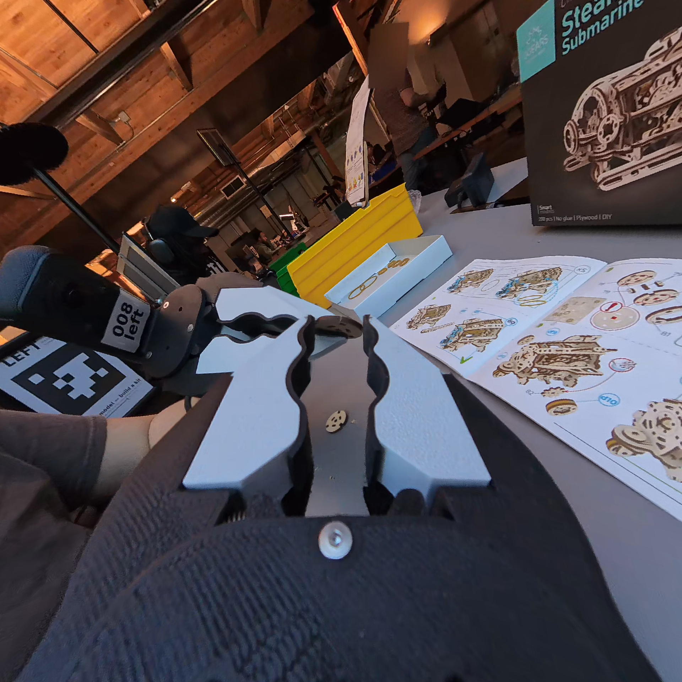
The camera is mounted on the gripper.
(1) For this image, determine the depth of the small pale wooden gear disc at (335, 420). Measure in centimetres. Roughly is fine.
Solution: That's 28 centimetres.
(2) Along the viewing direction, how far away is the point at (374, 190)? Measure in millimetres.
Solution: It's about 4146 millimetres away.
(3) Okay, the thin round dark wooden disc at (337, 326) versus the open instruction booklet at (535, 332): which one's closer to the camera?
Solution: The thin round dark wooden disc is closer.
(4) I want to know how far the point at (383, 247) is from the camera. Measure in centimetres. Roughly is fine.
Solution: Its depth is about 57 centimetres.
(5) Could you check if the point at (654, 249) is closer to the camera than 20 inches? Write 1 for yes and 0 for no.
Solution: 1
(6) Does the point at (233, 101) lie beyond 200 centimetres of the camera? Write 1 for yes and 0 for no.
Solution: 1
